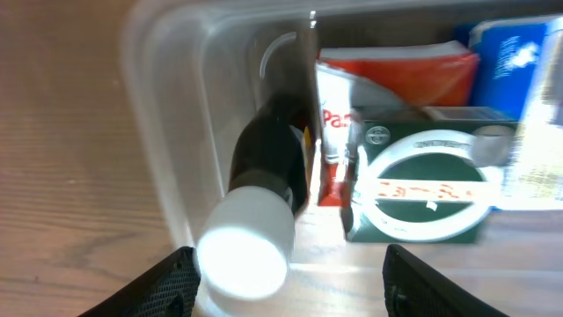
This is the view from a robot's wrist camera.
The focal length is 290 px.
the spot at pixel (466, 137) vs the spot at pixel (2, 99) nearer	the spot at pixel (466, 137)
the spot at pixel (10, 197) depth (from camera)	25 centimetres
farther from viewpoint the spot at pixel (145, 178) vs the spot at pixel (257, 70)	the spot at pixel (145, 178)
